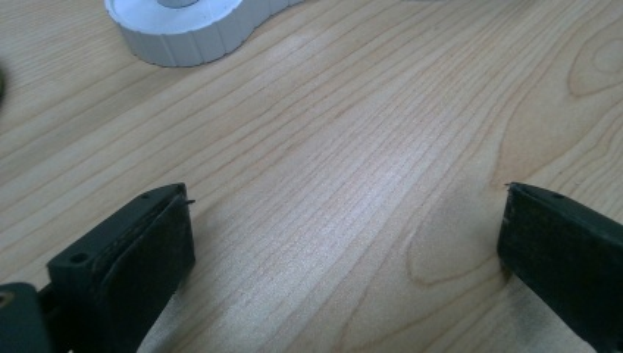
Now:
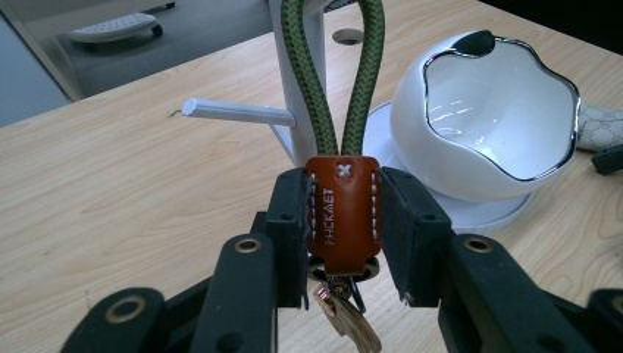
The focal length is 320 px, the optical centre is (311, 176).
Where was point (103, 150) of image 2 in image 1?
out of view
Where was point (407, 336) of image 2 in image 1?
[345, 144]
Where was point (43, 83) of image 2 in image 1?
out of view
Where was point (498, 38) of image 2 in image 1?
out of view
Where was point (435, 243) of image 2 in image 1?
on the gripper
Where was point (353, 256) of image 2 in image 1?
moved
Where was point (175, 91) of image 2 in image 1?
out of view
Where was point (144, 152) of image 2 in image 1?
out of view
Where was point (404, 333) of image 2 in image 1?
[340, 140]
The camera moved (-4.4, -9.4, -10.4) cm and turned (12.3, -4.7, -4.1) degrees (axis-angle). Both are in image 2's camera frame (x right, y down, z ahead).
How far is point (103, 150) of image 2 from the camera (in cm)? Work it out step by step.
Same point in image 1: out of view, so can't triangulate
Estimated depth ≈ 33.5 cm
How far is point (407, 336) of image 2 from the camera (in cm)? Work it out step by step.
Same point in image 1: (345, 144)
Lens distortion: small
With the camera's turn undone = (345, 144) rotated by (-12.3, 4.7, 4.1) degrees = (372, 216)
Disparity in y = 216 - 336 = -120 px
Pixels from centre = 216 - 176 = 40 px
Depth = (focal length × move down - pixels from centre × move ahead) / disparity = (320 × (-9.4) - 40 × (-10.4)) / (-120) = (-3008 - (-416)) / (-120) = -2592 / (-120) = 21.6 cm
